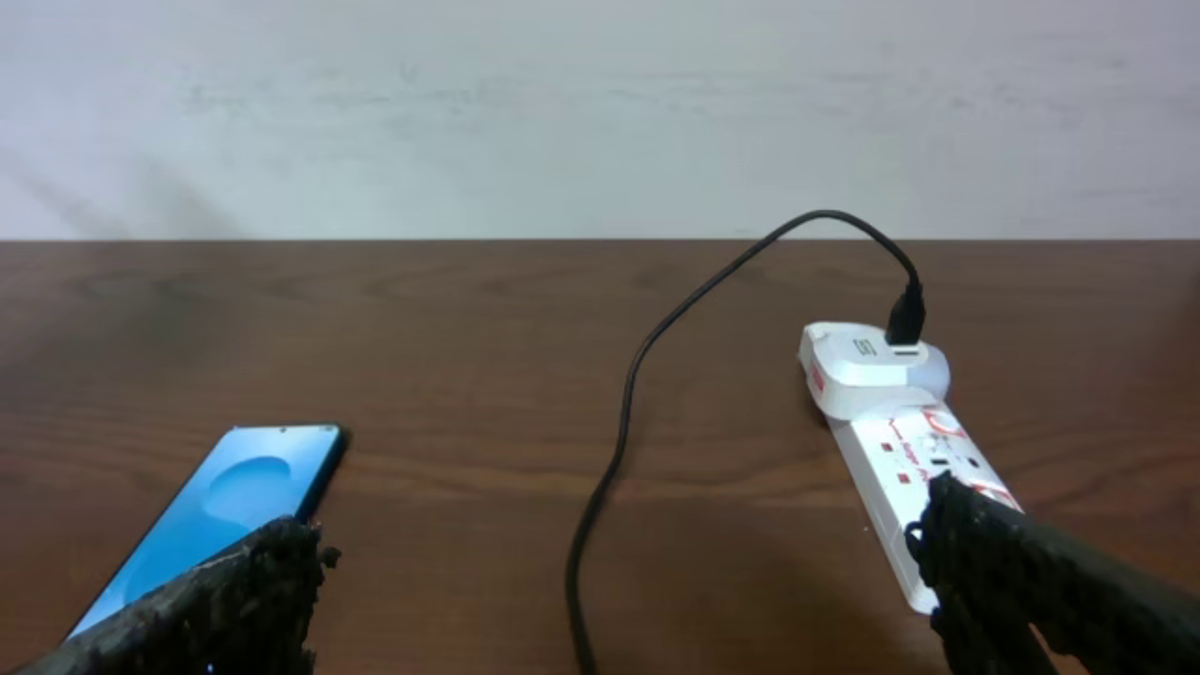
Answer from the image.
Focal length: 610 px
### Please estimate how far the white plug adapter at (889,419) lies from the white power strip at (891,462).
3.1 centimeters

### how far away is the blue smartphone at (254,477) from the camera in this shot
33.0 centimeters

